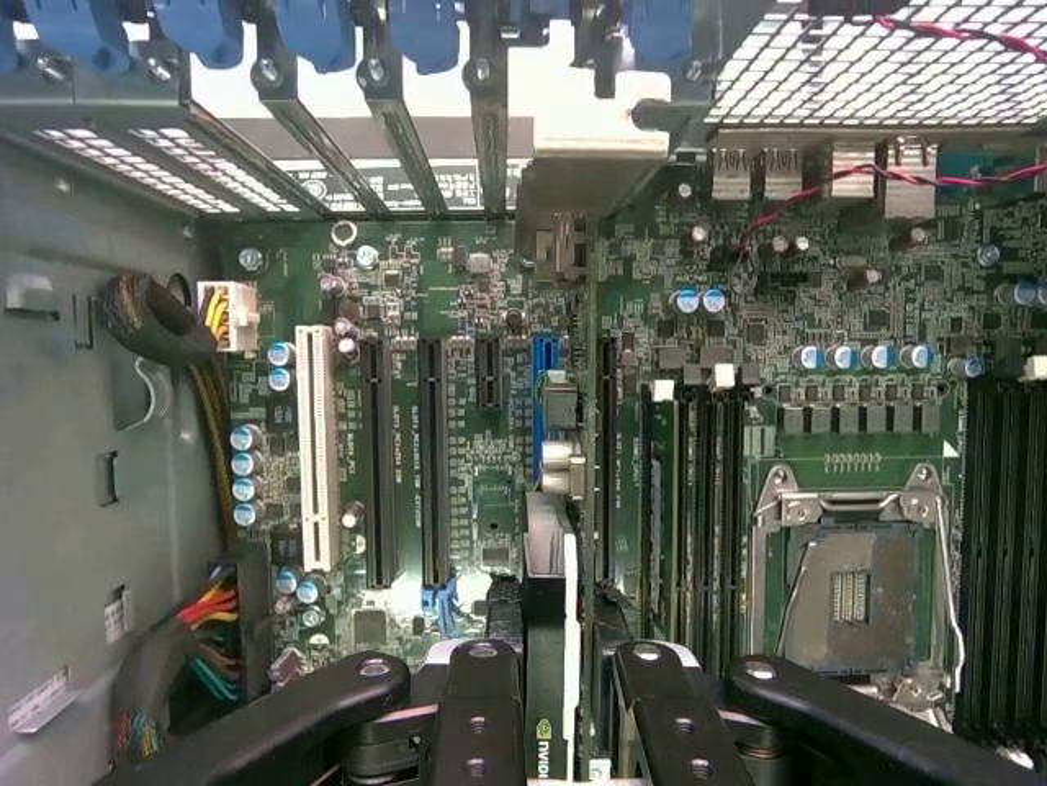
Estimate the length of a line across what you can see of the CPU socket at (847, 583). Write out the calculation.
Real size: about 7.8 cm
Edges: (750, 583), (951, 583)
Apparent size = 951 - 750 = 201 px
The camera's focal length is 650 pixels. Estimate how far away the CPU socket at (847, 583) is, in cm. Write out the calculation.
Distance from the camera = focal length * real size / apparent size = 650 * 7.8 / 201 = 25.2 cm
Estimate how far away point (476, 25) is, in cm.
11.9
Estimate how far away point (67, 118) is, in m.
0.13
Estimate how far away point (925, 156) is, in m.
0.20
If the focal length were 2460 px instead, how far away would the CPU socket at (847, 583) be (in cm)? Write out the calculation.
Distance from the camera = focal length * real size / apparent size = 2460 * 7.8 / 201 = 95.5 cm
